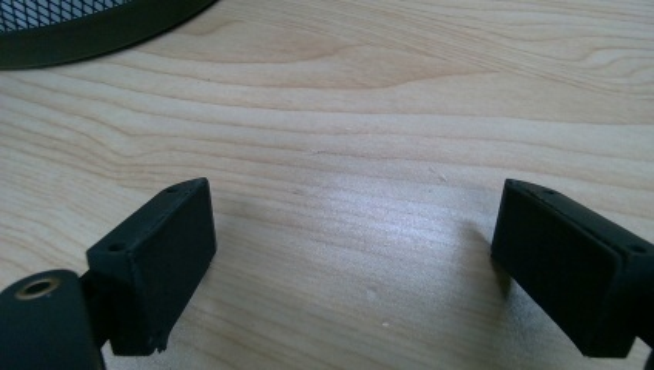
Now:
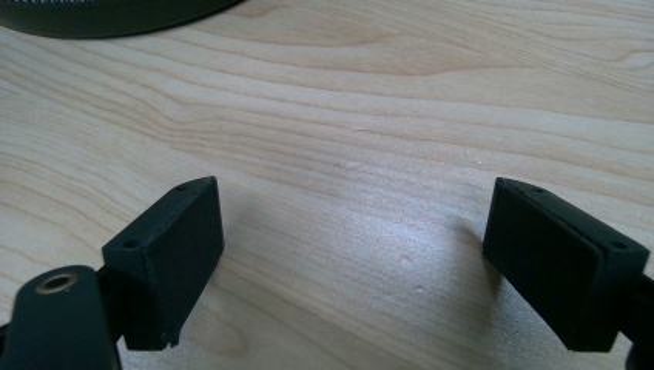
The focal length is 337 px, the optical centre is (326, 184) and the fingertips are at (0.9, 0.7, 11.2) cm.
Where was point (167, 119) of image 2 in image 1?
[114, 153]
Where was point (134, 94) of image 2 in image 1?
[78, 128]
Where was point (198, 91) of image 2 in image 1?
[146, 120]
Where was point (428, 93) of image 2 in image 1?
[389, 106]
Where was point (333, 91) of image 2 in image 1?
[291, 111]
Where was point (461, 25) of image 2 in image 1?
[422, 31]
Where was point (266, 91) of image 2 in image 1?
[219, 116]
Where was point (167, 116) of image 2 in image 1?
[113, 150]
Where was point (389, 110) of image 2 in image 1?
[349, 128]
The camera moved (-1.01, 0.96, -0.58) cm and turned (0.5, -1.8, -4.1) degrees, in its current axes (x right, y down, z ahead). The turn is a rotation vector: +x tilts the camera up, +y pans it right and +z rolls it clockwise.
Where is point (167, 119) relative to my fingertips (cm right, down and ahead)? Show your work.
In image 1: (114, 153)
Lens distortion: small
With the camera's turn undone = (114, 153) rotated by (-0.5, 1.8, 4.1) degrees = (131, 142)
Parallax in x = 131 - 167 = -36 px
Pixels from centre = 131 - 326 = -195 px
Depth = (focal length × move right - pixels from centre × move ahead) / parallax = (337 × (-1.01) - (-195) × (-0.58)) / (-36) = (-340.37 - 113.1) / (-36) = -453.47 / (-36) = 12.6 cm
Right of the camera = (x - centre x) × depth / focal length = (167 - 326) × 12.6 / 337 = -5.9 cm
Down from the camera = (y - centre y) × depth / focal length = (119 - 184) × 12.6 / 337 = -2.4 cm
From the fingertips = (right, down, depth) - fingertips = (-5.9, -2.4, 12.6) - (0.9, 0.7, 11.2) = (-6.8, -3.1, 1.4) cm
Would closing now pinch that exact spot? no
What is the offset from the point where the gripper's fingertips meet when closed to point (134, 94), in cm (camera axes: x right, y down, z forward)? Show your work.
In image 1: (78, 128)
Lens distortion: small
With the camera's turn undone = (78, 128) rotated by (-0.5, 1.8, 4.1) degrees = (99, 115)
Parallax in x = 99 - 134 = -35 px
Pixels from centre = 99 - 326 = -227 px
Depth = (focal length × move right - pixels from centre × move ahead) / parallax = (337 × (-1.01) - (-227) × (-0.58)) / (-35) = (-340.37 - 131.66) / (-35) = -472.03 / (-35) = 13.5 cm
Right of the camera = (x - centre x) × depth / focal length = (134 - 326) × 13.5 / 337 = -7.7 cm
Down from the camera = (y - centre y) × depth / focal length = (94 - 184) × 13.5 / 337 = -3.6 cm
From the fingertips = (right, down, depth) - fingertips = (-7.7, -3.6, 13.5) - (0.9, 0.7, 11.2) = (-8.6, -4.3, 2.3) cm
Would closing now pinch that exact spot? no
